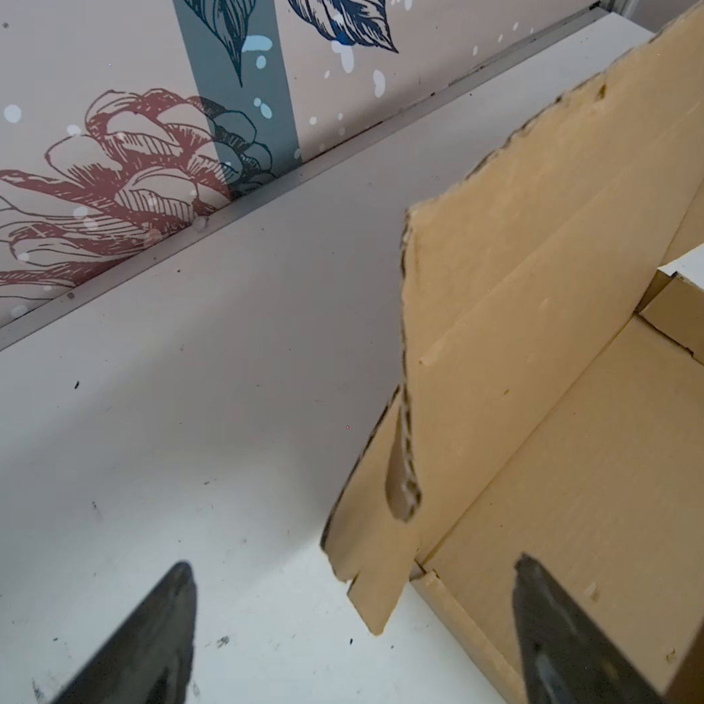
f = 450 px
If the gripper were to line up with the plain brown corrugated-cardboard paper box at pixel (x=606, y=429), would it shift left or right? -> right
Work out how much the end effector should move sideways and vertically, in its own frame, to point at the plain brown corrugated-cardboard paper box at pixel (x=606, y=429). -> right by 18.9 cm and down by 12.6 cm
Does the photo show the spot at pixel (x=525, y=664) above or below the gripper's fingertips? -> below
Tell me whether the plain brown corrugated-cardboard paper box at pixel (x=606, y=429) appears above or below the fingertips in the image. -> above
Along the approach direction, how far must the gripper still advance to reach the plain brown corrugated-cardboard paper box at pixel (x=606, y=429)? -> 19.8 cm
